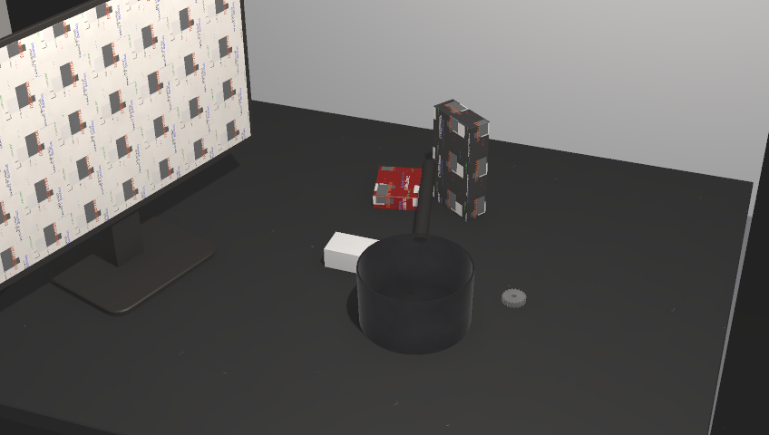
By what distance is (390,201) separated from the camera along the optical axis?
2029mm

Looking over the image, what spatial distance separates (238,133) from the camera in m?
1.999

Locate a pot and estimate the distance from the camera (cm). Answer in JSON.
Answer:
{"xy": [415, 280], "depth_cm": 185.4}

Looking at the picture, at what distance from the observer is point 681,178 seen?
211.1cm

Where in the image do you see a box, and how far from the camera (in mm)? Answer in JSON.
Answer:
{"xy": [397, 188], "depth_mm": 2043}

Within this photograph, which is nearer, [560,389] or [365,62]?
[560,389]

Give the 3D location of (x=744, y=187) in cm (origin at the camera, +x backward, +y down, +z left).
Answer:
(-208.7, -5.2, -62.0)

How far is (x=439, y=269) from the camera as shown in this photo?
6.010 ft

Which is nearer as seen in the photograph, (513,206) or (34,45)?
(34,45)

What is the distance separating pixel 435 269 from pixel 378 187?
26.5cm

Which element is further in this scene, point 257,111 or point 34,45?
point 257,111

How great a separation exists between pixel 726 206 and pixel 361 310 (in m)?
0.691

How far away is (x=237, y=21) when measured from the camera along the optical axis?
1.904 metres

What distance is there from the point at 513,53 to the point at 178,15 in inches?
28.44

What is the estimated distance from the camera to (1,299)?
6.040ft

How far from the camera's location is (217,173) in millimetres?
2138

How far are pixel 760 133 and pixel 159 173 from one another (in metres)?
1.076

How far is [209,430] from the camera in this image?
5.258 ft

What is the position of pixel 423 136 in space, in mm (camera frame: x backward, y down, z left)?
(-2241, -150, -71)
